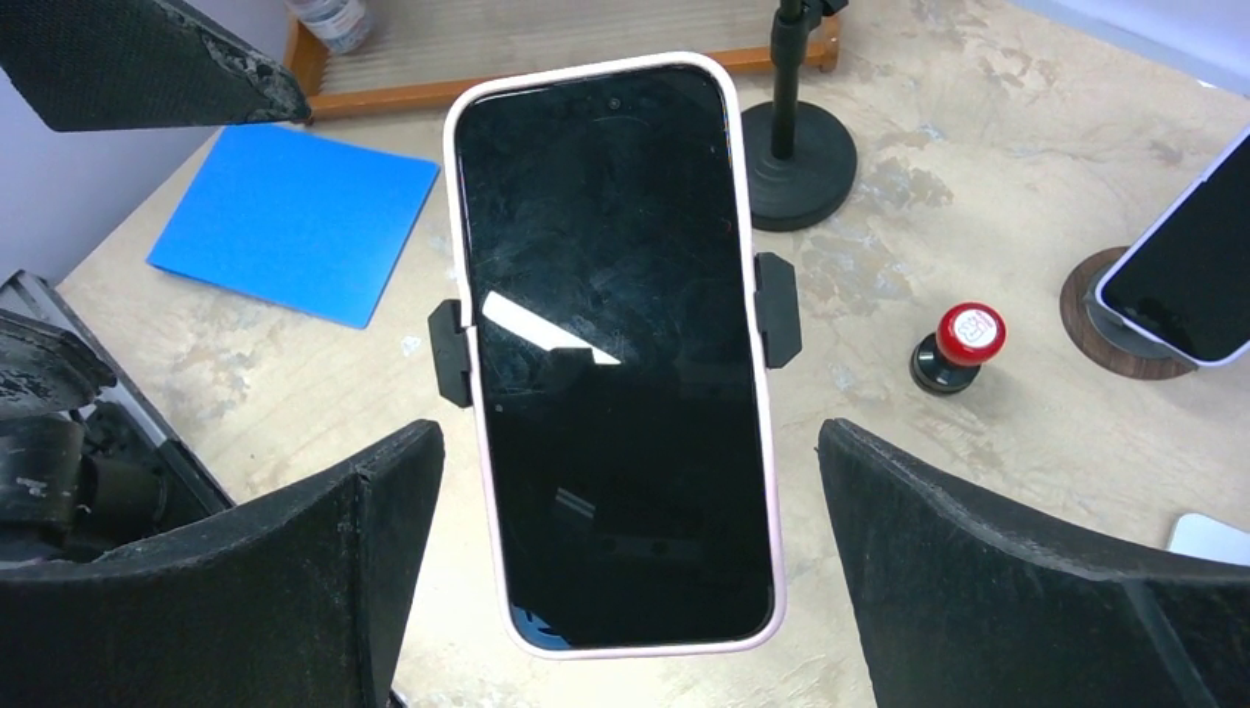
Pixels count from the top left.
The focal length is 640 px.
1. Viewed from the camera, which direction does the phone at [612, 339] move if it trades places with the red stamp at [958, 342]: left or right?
right
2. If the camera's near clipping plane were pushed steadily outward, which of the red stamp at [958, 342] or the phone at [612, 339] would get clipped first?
the phone
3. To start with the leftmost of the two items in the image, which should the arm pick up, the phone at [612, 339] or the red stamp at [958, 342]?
the phone
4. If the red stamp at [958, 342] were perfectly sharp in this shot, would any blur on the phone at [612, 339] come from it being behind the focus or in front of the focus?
in front of the focus
